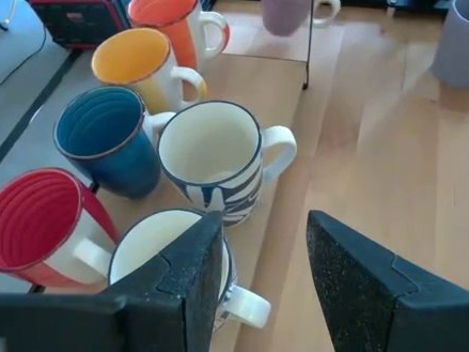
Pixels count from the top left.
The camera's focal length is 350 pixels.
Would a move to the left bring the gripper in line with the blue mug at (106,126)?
Yes
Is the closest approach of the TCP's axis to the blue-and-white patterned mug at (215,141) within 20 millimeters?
No
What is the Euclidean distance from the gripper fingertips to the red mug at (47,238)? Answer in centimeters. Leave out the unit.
28.0
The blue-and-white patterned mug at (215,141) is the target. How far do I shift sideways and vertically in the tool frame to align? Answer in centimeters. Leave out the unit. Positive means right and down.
[-2.5, 3.0]
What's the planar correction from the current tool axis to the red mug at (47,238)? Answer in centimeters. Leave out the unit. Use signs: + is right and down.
[-18.1, 11.8]
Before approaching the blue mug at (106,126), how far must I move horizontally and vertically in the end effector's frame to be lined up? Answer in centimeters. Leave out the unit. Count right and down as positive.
[-14.1, 3.1]
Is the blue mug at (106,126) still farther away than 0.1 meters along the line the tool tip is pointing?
Yes
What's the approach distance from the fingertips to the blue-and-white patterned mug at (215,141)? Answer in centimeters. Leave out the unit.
19.1
